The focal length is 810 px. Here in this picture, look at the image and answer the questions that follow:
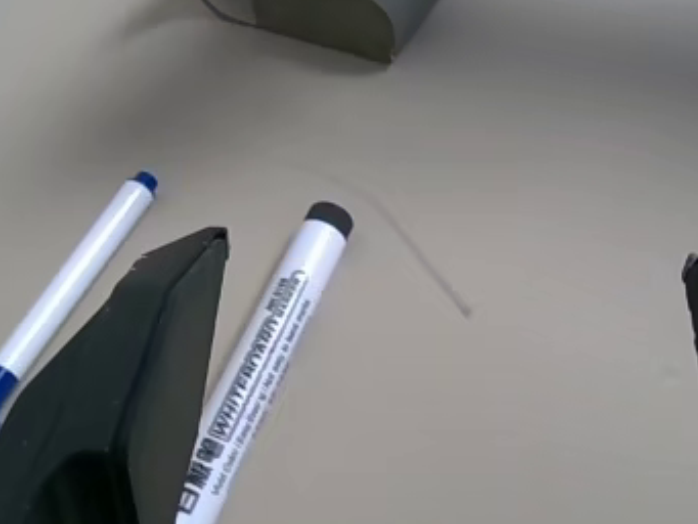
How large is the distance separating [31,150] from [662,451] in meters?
0.225

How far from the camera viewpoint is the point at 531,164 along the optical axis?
262mm

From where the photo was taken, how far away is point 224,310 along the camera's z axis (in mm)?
240

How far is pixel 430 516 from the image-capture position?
0.650 ft

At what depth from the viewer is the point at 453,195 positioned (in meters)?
0.257

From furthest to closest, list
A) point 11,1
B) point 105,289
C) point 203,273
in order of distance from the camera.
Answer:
1. point 11,1
2. point 105,289
3. point 203,273

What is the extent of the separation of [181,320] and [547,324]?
145 mm

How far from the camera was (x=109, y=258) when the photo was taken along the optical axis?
0.254 m

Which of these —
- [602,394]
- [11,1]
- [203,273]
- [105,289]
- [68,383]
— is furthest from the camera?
[11,1]

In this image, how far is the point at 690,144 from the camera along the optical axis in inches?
10.27

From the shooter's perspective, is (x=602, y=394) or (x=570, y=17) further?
(x=570, y=17)

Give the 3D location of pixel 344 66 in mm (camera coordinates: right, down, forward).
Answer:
(-2, -73, 298)

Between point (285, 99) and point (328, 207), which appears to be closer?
point (328, 207)

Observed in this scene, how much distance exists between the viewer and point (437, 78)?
29.0 cm

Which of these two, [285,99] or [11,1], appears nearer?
[285,99]

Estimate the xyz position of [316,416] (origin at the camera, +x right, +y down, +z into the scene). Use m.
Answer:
(-0.009, 0.041, 0.217)

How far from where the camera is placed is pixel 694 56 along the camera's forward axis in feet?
0.939

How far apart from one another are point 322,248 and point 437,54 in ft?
0.344

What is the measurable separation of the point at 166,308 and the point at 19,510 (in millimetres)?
32

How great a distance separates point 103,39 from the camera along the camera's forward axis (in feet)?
1.046

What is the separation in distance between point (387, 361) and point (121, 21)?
0.190 m

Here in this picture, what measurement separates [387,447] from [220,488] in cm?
4.3

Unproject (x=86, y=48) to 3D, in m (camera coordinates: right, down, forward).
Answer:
(-0.102, -0.084, 0.316)
